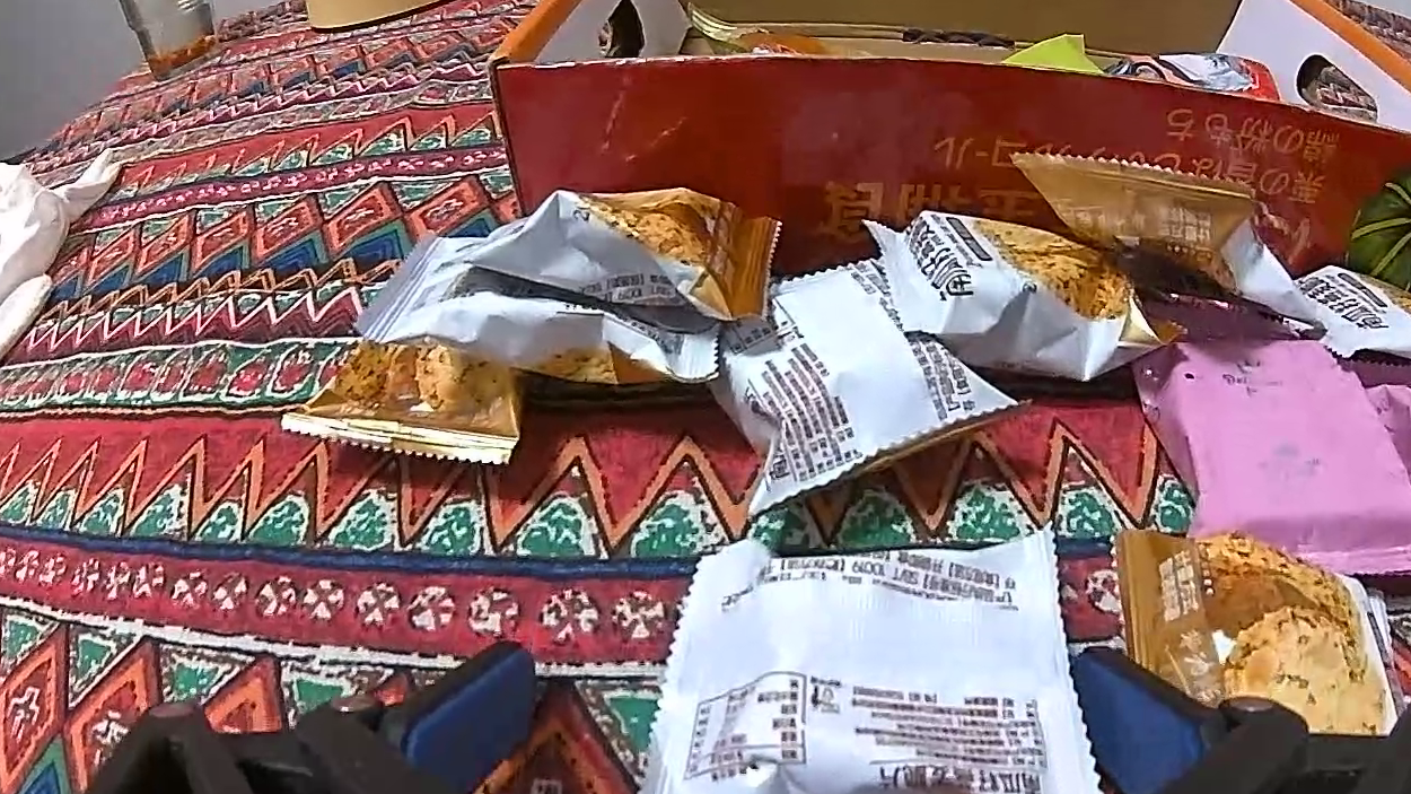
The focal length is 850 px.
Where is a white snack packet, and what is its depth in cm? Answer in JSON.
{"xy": [865, 701], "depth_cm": 13.3}
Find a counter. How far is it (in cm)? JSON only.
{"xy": [255, 509], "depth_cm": 18.0}
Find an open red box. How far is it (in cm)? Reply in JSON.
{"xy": [932, 148], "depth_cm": 21.0}
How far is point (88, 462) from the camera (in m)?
0.190
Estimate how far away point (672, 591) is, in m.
0.169
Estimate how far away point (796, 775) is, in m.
0.126
